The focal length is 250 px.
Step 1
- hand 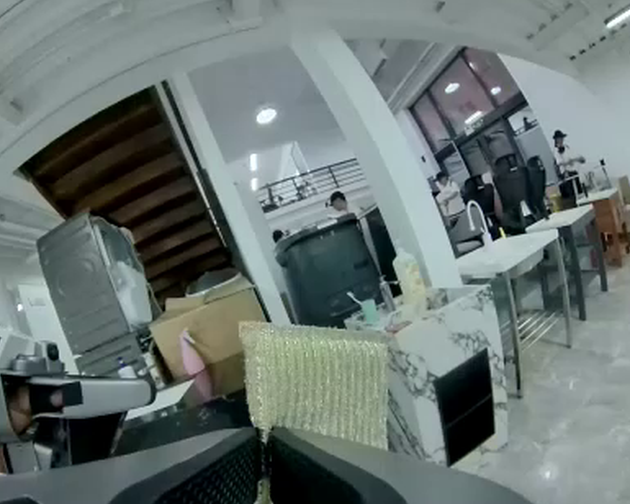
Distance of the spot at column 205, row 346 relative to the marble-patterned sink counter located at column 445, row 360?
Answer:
38.9 inches
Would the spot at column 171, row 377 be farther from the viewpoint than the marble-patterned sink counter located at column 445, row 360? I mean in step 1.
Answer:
Yes
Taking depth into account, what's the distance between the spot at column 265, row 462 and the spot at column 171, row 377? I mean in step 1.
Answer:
46.0 inches
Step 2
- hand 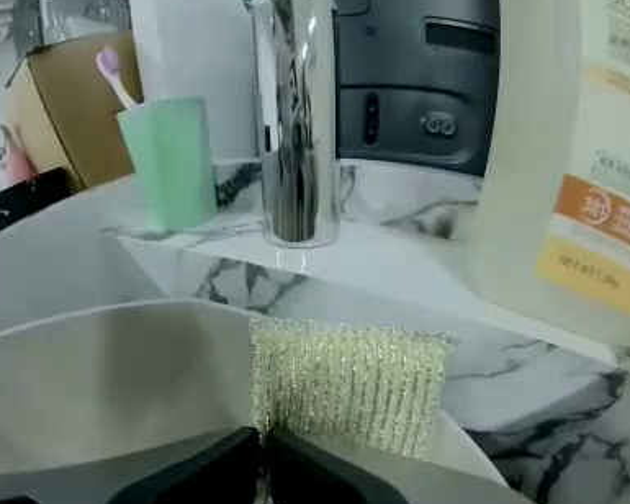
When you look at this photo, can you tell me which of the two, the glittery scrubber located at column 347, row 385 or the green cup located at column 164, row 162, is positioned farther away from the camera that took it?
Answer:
The green cup
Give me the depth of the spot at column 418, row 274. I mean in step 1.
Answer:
47.0 inches
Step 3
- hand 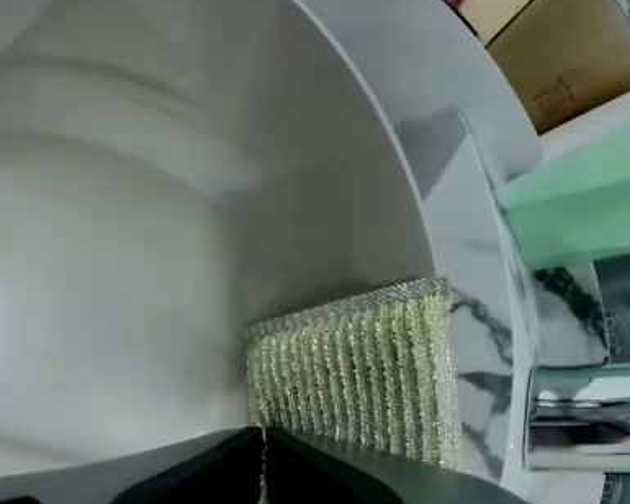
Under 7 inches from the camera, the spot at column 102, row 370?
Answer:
Yes
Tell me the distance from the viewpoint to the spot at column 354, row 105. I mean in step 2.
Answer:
17.7 inches
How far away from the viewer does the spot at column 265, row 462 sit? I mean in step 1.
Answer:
3.3 inches
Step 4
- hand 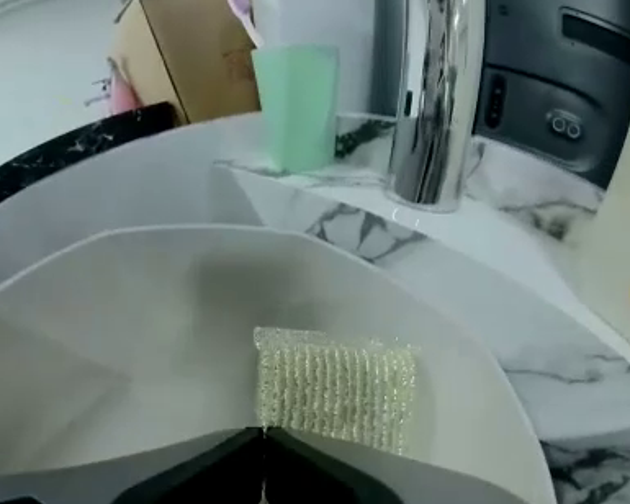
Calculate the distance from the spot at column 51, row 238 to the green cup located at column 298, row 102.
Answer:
9.1 inches
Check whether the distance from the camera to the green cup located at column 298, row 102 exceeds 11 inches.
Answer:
No
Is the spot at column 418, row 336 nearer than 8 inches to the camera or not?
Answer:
Yes
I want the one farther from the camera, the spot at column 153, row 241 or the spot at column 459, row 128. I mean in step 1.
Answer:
The spot at column 459, row 128
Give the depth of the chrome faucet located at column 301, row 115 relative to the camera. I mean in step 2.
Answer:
4.8 inches
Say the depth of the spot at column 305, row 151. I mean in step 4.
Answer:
7.8 inches
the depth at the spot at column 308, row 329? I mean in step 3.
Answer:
4.5 inches
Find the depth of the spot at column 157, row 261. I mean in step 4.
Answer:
5.3 inches
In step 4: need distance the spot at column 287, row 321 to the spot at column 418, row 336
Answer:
3.3 inches
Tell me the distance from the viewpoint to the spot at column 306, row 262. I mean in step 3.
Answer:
4.6 inches
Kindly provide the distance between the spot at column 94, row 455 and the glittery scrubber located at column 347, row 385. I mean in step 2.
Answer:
6.5 inches
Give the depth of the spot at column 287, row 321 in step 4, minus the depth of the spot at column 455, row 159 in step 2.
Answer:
-10.5 inches
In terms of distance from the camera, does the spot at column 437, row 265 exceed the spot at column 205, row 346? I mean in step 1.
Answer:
Yes
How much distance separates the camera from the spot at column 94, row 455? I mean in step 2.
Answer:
3.2 inches
